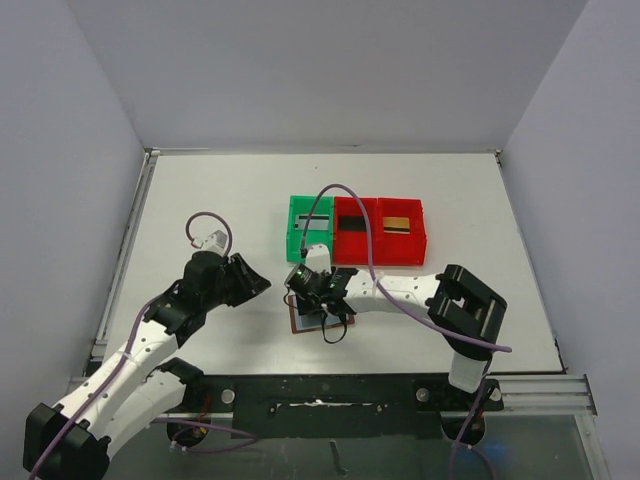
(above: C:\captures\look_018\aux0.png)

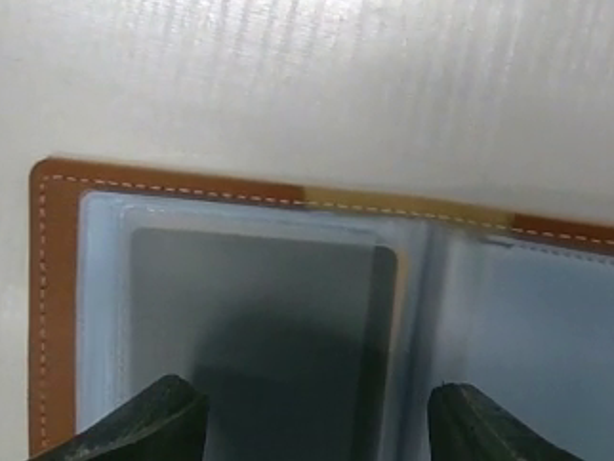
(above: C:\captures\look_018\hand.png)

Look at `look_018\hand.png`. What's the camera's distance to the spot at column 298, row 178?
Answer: 6.3 inches
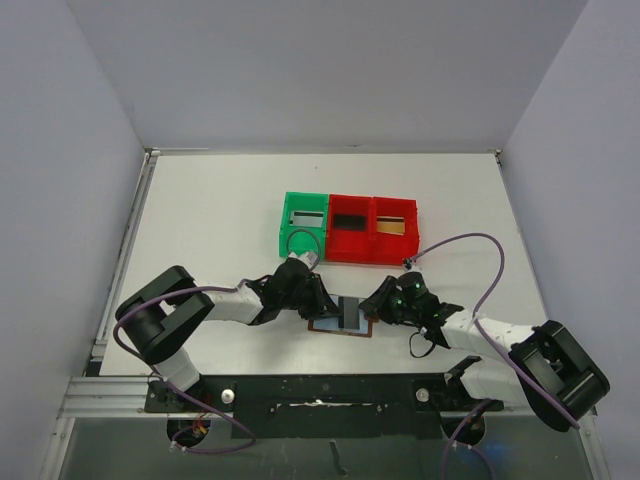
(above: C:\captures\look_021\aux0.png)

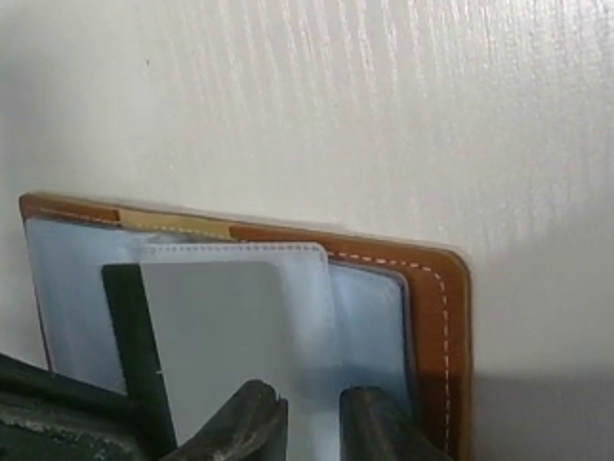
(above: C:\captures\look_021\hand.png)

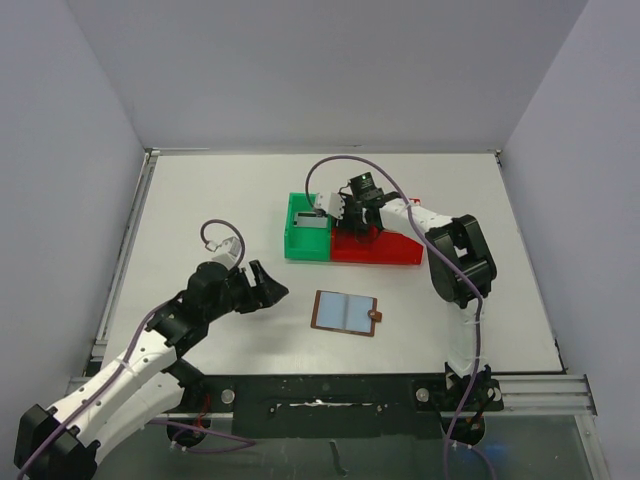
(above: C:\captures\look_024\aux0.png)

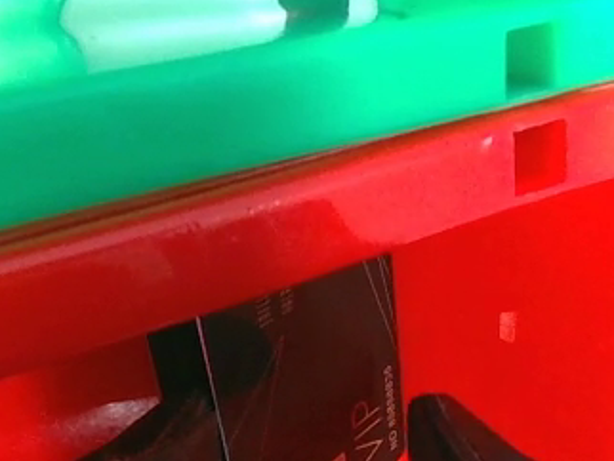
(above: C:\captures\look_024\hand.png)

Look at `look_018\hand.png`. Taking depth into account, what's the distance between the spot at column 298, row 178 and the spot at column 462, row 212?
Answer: 1.4 inches
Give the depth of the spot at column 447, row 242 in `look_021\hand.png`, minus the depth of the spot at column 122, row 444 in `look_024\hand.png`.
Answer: 1.1 inches
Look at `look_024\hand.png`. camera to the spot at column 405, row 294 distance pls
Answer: 6.3 inches
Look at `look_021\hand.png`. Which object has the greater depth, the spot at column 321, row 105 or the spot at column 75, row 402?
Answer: the spot at column 75, row 402
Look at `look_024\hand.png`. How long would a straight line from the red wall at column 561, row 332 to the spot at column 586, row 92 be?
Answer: 1.8 inches
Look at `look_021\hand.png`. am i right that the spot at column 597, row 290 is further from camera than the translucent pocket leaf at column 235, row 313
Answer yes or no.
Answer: no
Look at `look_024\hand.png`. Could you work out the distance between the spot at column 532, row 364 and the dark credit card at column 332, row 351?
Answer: 1.8 inches
